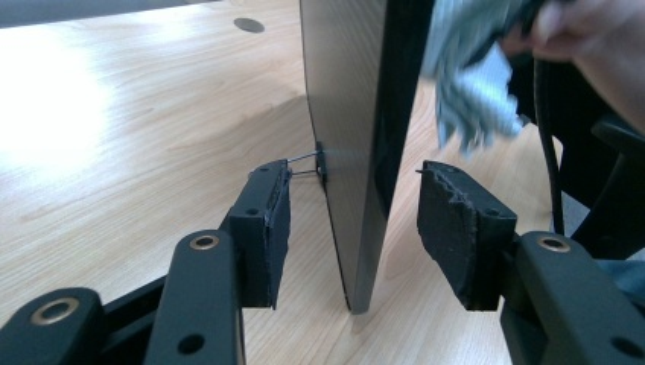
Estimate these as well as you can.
distance from camera to the surface at (x=504, y=15)	16 cm
point-to-point distance the surface at (x=330, y=219)–the surface at (x=598, y=241)	35 cm
nearest to cam (the surface at (x=38, y=254)|the surface at (x=184, y=31))	the surface at (x=38, y=254)
depth reading for the surface at (x=189, y=257)	7 cm
the surface at (x=330, y=219) z-depth	30 cm
the surface at (x=598, y=241) depth	41 cm
the surface at (x=189, y=242) range from camera	7 cm
